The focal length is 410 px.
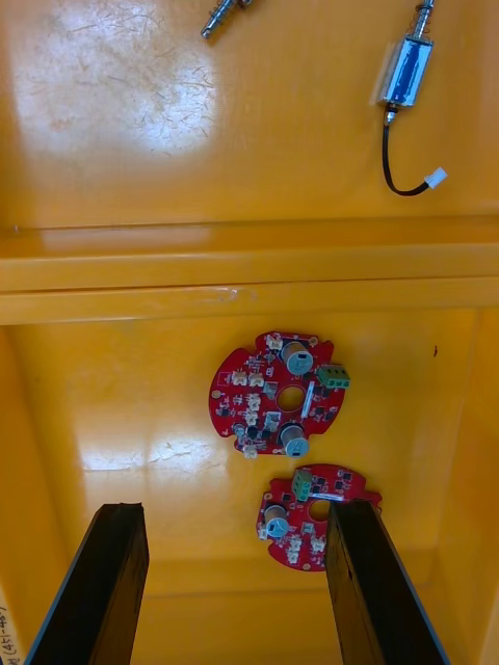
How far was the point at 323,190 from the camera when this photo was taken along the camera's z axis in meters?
0.233

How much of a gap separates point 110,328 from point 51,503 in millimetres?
152

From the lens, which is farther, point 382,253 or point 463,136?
point 463,136

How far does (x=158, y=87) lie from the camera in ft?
0.702

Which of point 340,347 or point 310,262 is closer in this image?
point 310,262

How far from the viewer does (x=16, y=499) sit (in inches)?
10.42

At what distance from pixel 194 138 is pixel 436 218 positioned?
0.145 metres

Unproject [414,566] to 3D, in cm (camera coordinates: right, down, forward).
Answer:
(14.5, 20.3, 33.6)

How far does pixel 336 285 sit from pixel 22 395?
0.218 metres

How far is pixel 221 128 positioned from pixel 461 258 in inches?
5.47

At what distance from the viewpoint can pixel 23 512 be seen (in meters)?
0.272

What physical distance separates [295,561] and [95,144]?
31.8 cm

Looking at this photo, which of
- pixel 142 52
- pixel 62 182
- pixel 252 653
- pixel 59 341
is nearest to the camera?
pixel 142 52

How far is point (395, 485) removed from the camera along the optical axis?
0.308 meters

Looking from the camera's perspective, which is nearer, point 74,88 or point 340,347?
point 74,88

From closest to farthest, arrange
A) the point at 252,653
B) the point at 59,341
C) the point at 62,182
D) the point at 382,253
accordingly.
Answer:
the point at 382,253 → the point at 62,182 → the point at 59,341 → the point at 252,653

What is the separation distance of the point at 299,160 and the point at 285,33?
62 millimetres

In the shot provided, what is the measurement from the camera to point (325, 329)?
262 mm

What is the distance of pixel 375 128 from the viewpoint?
0.728 feet

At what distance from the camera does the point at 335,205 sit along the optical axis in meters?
0.236

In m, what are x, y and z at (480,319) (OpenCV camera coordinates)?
(0.155, -0.002, 0.261)

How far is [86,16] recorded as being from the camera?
0.202 metres

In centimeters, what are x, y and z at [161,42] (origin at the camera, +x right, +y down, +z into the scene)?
(-4.0, -14.3, 20.7)
